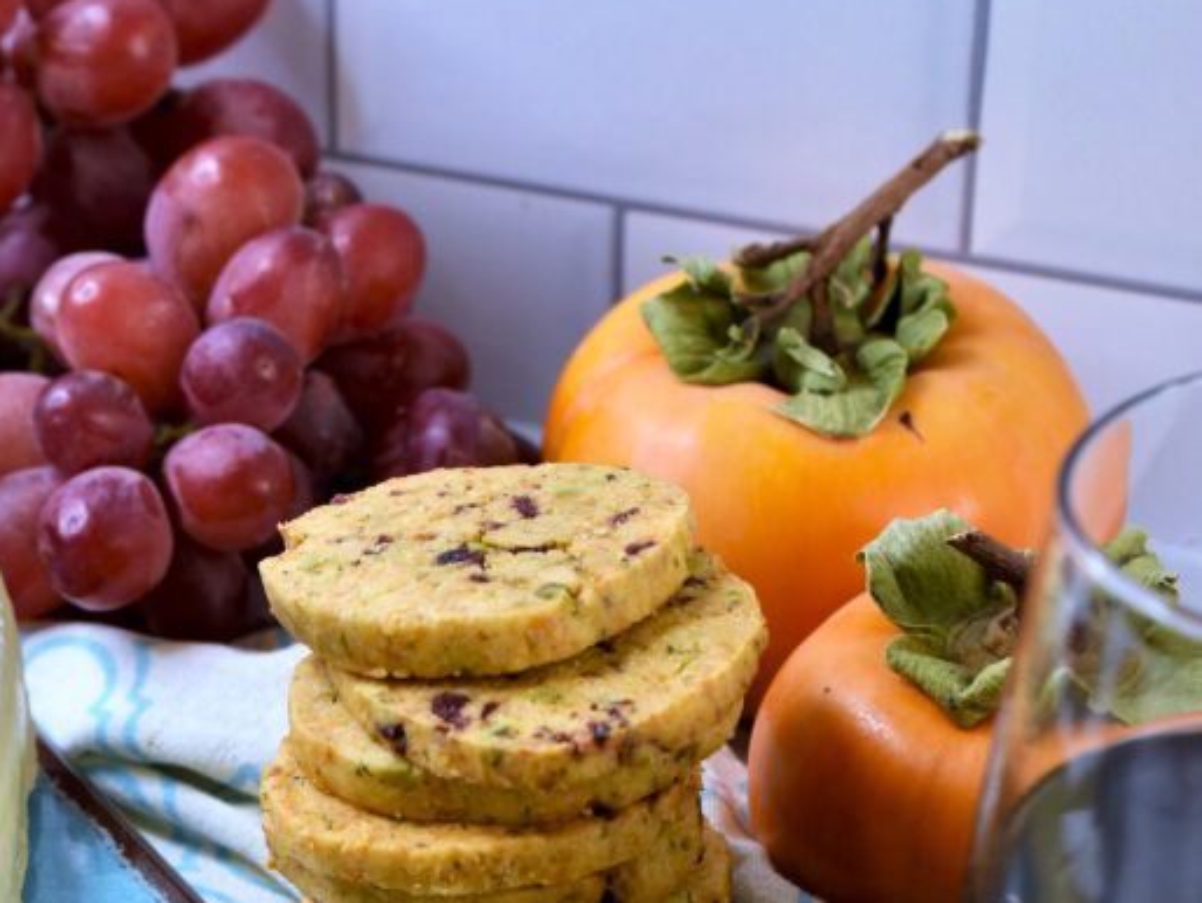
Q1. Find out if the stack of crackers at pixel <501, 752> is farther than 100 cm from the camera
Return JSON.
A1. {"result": false}

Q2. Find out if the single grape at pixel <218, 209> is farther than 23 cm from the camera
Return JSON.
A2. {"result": true}

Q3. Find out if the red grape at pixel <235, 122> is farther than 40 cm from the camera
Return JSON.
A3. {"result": true}

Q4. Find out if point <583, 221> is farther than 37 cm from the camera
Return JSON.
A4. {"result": true}

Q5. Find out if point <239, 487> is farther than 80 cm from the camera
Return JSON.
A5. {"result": false}

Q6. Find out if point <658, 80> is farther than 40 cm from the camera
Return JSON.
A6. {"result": true}

